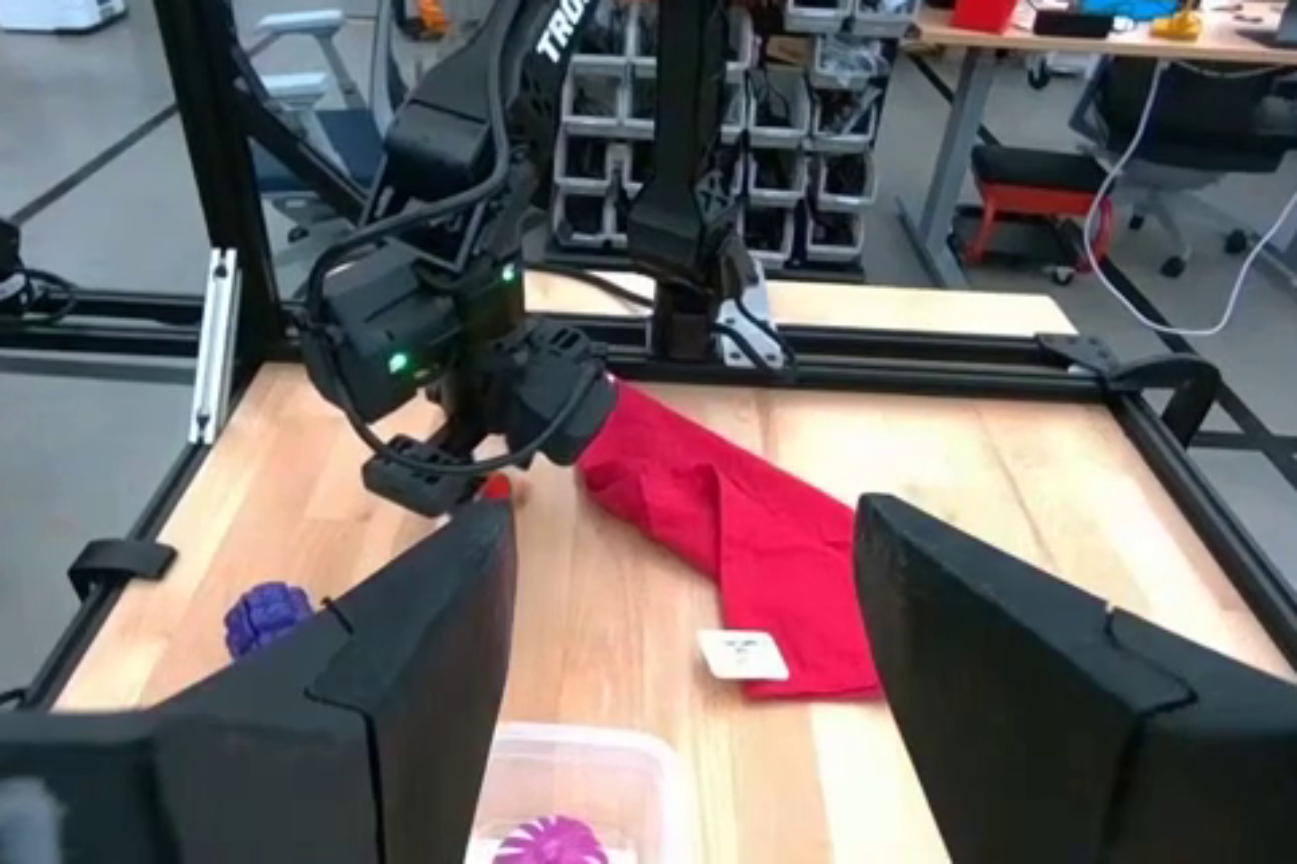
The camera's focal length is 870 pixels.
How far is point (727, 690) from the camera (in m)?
0.50
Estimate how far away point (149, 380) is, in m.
2.06
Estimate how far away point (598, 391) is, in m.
0.52
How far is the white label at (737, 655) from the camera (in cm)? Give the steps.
Actual span: about 4.8 cm
Endpoints: (703, 655), (781, 655)
Apparent span = 781 - 703 = 78 px
Depth = focal length * actual span / apparent span = 870 * 4.8 / 78 = 53.5 cm
